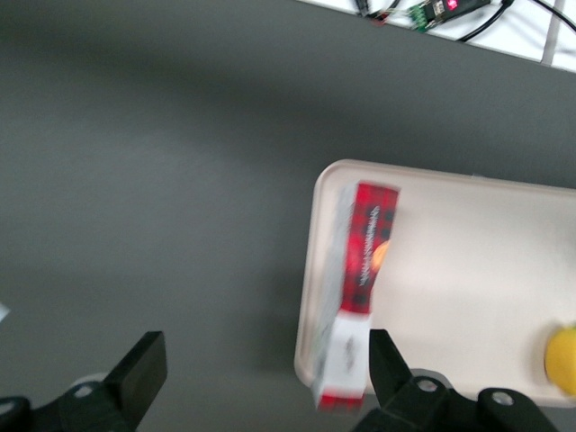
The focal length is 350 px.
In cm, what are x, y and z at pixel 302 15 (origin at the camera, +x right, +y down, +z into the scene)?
(1.4, -24.1, 40.8)

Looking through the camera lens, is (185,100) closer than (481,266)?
Yes

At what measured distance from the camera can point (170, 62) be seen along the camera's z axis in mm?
397

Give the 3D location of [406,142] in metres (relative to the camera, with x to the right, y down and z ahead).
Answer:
(0.141, -0.095, 0.423)

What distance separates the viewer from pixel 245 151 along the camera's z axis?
1.337 feet

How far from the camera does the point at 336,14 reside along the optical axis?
1.349 ft

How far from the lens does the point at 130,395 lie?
4.56 inches

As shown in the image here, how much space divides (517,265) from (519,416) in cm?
41.7

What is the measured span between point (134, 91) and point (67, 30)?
0.10 m

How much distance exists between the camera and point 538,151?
43.7cm

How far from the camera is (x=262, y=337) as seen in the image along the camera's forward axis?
1.364 feet

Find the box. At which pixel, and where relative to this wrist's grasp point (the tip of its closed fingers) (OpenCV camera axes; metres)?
(359, 271), offset (0.074, -0.007, 0.148)

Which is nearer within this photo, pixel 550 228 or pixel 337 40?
pixel 337 40

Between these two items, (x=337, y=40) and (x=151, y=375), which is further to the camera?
(x=337, y=40)

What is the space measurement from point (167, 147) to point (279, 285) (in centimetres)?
20.7

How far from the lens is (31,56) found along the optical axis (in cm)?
38.5

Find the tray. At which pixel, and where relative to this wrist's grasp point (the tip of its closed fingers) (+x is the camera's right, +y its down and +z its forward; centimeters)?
[467,261], offset (23.2, -0.2, 26.8)

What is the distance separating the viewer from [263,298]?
1.359ft

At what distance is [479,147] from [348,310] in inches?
10.88
